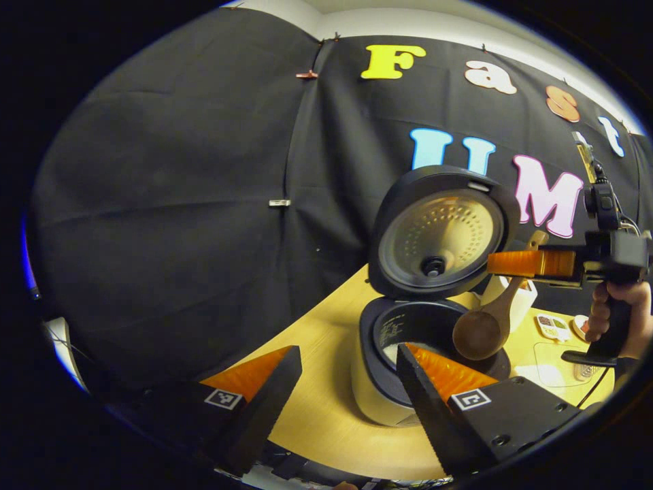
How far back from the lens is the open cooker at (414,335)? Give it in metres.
0.380 metres.

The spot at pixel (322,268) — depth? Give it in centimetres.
104.0 centimetres.

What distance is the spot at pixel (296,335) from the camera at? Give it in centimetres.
46.9 centimetres.

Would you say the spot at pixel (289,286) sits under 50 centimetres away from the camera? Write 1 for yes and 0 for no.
0

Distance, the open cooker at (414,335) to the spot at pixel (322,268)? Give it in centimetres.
69.4 centimetres.

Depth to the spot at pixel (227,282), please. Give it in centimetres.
79.6 centimetres.

